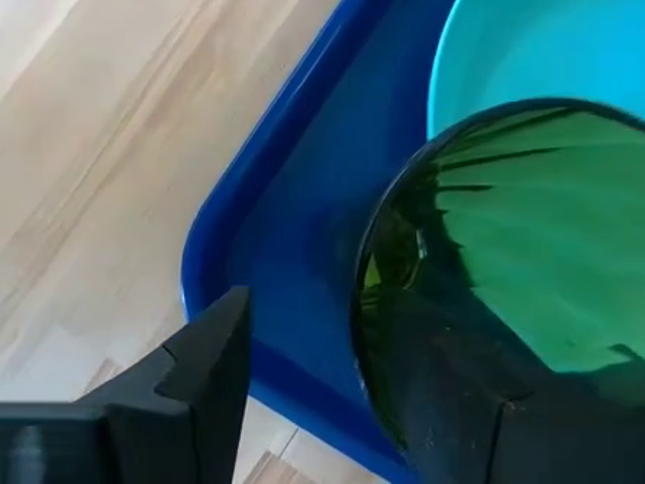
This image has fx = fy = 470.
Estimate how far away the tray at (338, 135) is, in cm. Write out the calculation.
Physical size ≈ 22.3 cm
Edge pixels: (293, 420), (340, 1)
Apparent size = √((340 − 293)² + (420 − 1)²) = 422 px
Distance = focal length × physical size ÷ apparent size = 470 × 22.3 ÷ 422 = 24.8 cm
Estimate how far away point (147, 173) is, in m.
0.251
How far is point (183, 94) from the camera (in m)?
0.252
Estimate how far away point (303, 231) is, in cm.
25.9
